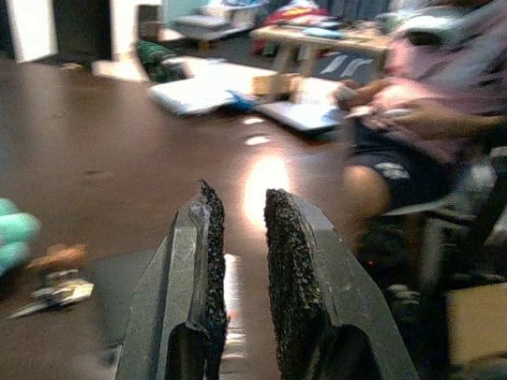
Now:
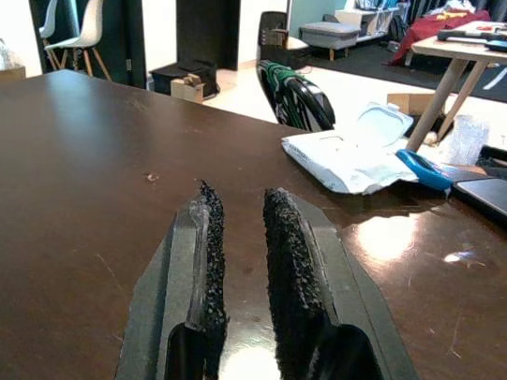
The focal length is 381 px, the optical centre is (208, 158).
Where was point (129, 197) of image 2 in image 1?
[41, 131]
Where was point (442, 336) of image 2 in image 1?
[222, 167]
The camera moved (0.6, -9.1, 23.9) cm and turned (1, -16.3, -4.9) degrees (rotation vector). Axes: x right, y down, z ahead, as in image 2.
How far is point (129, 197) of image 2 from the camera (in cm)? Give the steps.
Same point in image 1: (41, 131)
Lens distortion: small
Corrected for the turn = (41, 131) rotated by (-1, 16.3, 4.9) degrees = (161, 131)
Parallax in y = 131 - 197 = -66 px
Pixels from centre = 131 - 158 = -27 px
Depth = (focal length * move down - pixels from centre * move ahead) / parallax = (381 * (-9.1) - (-27) * 23.9) / (-66) = (-3467.1 - (-645.3)) / (-66) = -2821.8 / (-66) = 42.8 cm
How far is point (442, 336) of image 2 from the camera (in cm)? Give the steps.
Same point in image 1: (222, 167)
Lens distortion: small
Corrected for the turn = (222, 167) rotated by (-1, 16.3, 4.9) degrees = (333, 180)
Parallax in y = 180 - 336 = -156 px
Pixels from centre = 180 - 158 = 22 px
Depth = (focal length * move down - pixels from centre * move ahead) / parallax = (381 * (-9.1) - 22 * 23.9) / (-156) = (-3467.1 - 525.8) / (-156) = -3992.9 / (-156) = 25.6 cm
